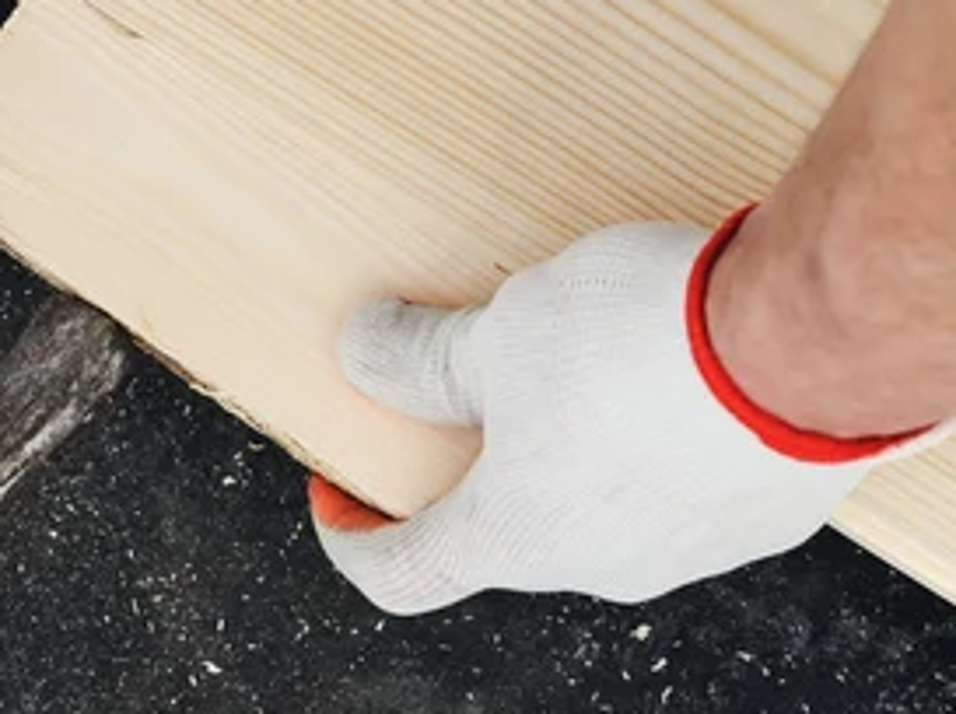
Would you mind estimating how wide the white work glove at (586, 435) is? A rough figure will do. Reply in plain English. It's about 0.09 m across.
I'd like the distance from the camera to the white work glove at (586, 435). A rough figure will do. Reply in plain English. Its depth is about 0.77 m.
